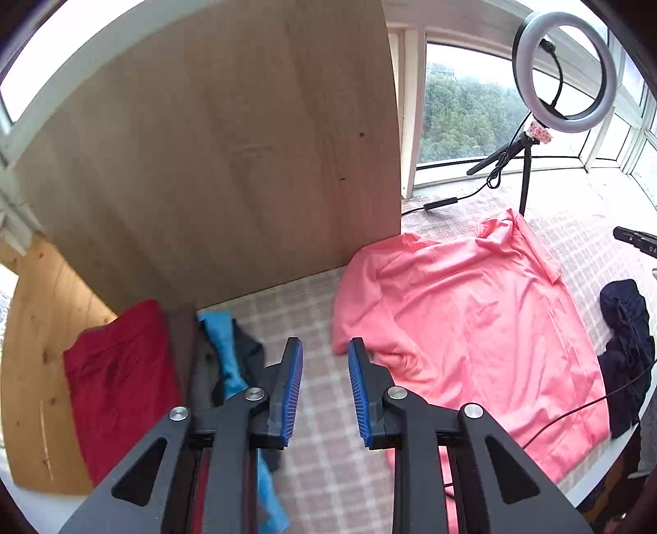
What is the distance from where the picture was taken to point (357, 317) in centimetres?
29.6

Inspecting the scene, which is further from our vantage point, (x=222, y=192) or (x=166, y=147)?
(x=222, y=192)

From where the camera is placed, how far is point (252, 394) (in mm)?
74

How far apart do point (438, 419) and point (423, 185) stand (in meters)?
0.423

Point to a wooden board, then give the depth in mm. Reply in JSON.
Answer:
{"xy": [205, 164], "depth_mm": 246}

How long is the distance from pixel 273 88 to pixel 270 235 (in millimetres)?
197

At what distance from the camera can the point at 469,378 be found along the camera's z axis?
0.248 m

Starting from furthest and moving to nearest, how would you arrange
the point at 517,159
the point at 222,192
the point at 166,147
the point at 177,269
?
the point at 517,159 > the point at 177,269 > the point at 222,192 > the point at 166,147

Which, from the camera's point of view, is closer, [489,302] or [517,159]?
[489,302]

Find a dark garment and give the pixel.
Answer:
(628, 349)

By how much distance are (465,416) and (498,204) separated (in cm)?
45.0

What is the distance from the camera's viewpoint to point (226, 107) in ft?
0.672

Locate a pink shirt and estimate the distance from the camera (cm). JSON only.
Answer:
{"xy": [472, 324], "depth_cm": 27.9}

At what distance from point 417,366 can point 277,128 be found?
31.0cm

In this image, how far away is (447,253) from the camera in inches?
13.07

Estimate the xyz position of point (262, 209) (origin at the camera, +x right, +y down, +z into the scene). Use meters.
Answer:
(-0.080, -0.088, 0.311)

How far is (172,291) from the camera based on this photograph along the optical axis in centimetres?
36.8

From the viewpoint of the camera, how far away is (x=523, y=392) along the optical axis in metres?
0.222

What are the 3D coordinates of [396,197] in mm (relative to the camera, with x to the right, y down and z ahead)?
(104, -117, 346)

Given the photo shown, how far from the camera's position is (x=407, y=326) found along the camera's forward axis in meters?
0.290
